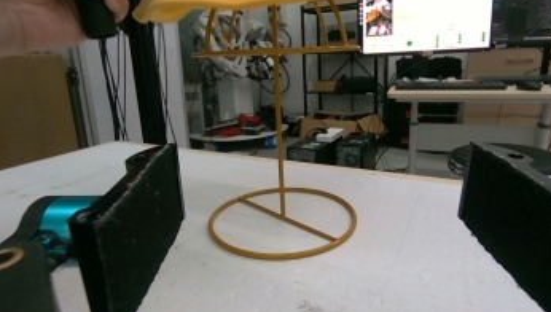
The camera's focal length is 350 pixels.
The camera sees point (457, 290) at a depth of 0.26 metres.
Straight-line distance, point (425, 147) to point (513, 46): 0.60 metres.
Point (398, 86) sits 1.57 metres from the camera.
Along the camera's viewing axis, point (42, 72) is 1.73 metres out.
